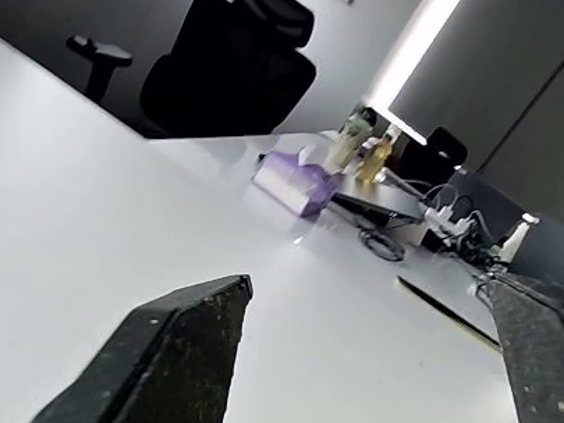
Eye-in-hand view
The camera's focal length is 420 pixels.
Quick one: depth of the surface at (x=131, y=134)?
A) 42 inches
B) 78 inches
C) 22 inches
D) 12 inches
C

Quick one: depth of the surface at (x=474, y=315)?
A) 41 inches
B) 58 inches
C) 29 inches
C

Quick one: depth of the surface at (x=520, y=347)?
A) 3 inches
B) 6 inches
A

Quick one: depth of the surface at (x=46, y=305)?
A) 10 inches
B) 16 inches
C) 26 inches
A

Quick one: depth of the surface at (x=314, y=397)?
A) 12 inches
B) 55 inches
C) 25 inches
D) 5 inches
A

Quick one: depth of the surface at (x=28, y=266)?
A) 11 inches
B) 8 inches
A

